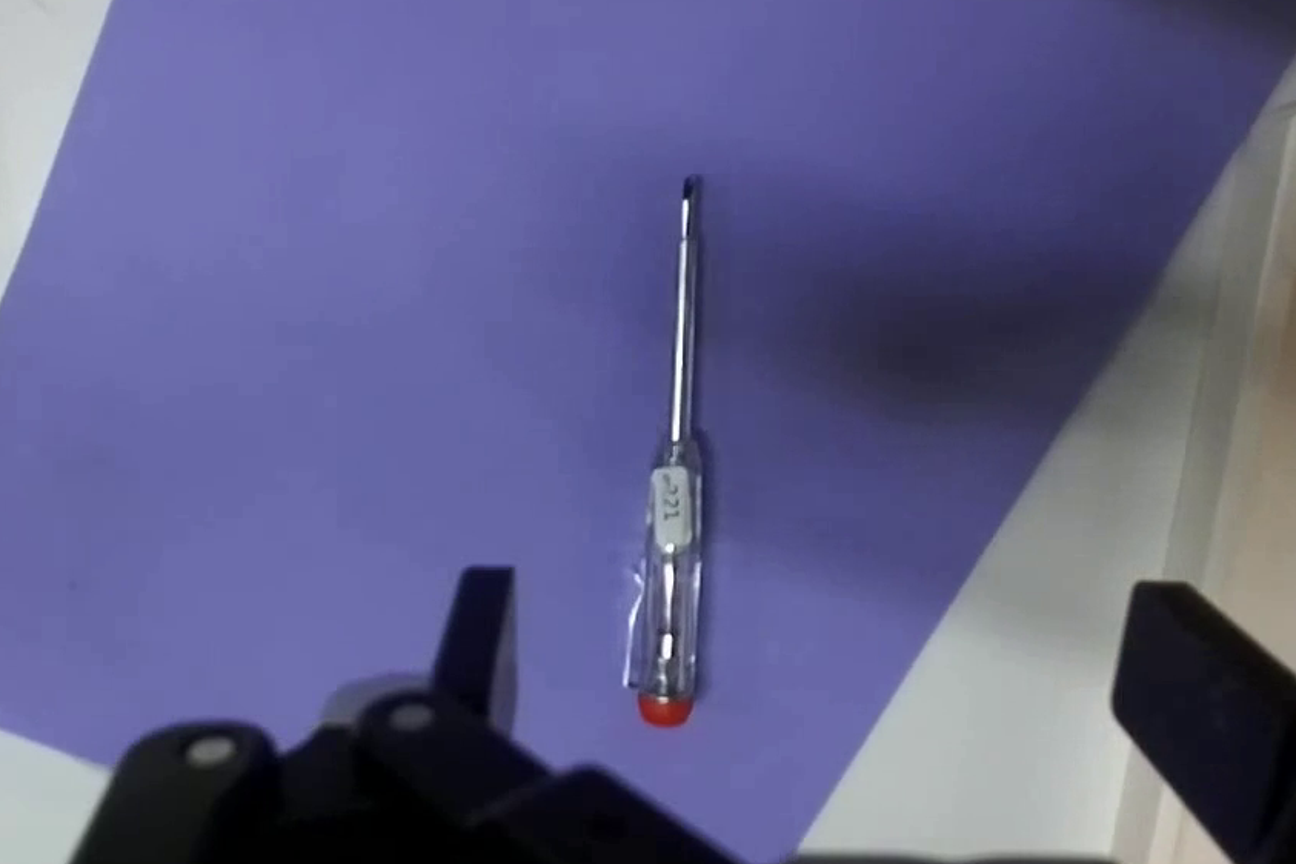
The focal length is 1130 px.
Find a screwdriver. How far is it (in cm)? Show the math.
Location: (658, 675)
Edge pixels: (658, 726), (683, 187)
Size in the image = √((683 − 658)² + (726 − 187)²) = 540 px
True size ≈ 14.1 cm
Depth = focal length × true size ÷ size in the image = 1130 × 14.1 ÷ 540 = 29.5 cm
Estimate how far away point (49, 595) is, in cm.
31.1
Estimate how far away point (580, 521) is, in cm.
30.1
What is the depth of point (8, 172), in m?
0.29
